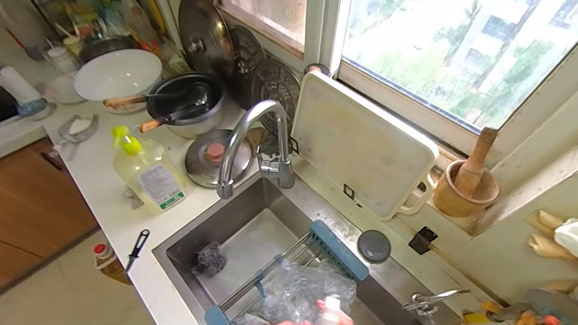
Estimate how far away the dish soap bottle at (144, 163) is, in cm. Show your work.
Opposite edges: (114, 127), (176, 204)
Real size ≈ 25.7 cm
Size in pixels = √((176 - 114)² + (204 - 127)²) = 99 px
Focal length ≈ 270 px
Distance = focal length × real size / size in pixels = 270 × 25.7 / 99 = 70.1 cm
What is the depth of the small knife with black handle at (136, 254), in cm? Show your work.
Opposite edges: (147, 229), (125, 273)
Real size ≈ 13.4 cm
Size in pixels = √((147 - 125)² + (273 - 229)²) = 49 px
Distance = focal length × real size / size in pixels = 270 × 13.4 / 49 = 73.8 cm
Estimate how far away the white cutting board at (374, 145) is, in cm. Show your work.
Opposite edges: (297, 104), (432, 194)
Real size ≈ 41.4 cm
Size in pixels = √((432 - 297)² + (194 - 104)²) = 162 px
Distance = focal length × real size / size in pixels = 270 × 41.4 / 162 = 69.0 cm
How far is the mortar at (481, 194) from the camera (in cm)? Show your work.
Opposite edges: (434, 189), (499, 189)
Real size ≈ 14.1 cm
Size in pixels = 499 - 434 = 65 px
Distance = focal length × real size / size in pixels = 270 × 14.1 / 65 = 58.6 cm
